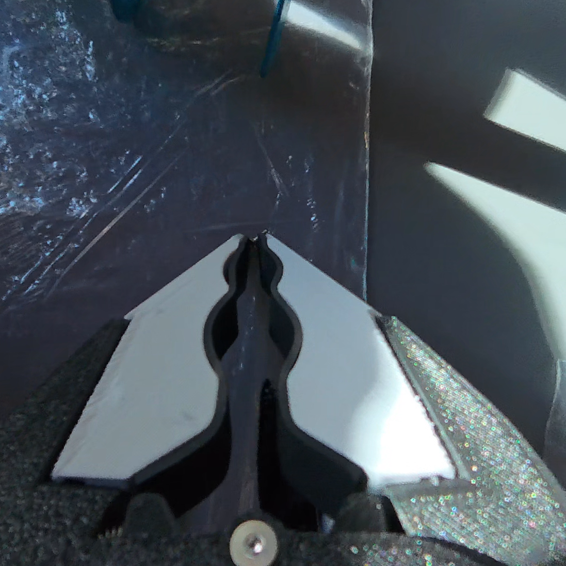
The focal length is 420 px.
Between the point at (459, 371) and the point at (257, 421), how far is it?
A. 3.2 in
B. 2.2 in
A

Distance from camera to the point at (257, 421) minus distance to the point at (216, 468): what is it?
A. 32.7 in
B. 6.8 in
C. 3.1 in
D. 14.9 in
C

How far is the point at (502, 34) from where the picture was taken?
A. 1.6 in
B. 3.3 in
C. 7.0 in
C

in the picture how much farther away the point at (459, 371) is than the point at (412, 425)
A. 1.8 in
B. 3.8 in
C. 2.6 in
B

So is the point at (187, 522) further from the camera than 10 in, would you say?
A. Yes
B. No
B

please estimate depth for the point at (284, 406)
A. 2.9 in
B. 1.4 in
A

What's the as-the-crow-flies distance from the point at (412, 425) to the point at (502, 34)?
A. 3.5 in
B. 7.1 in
B

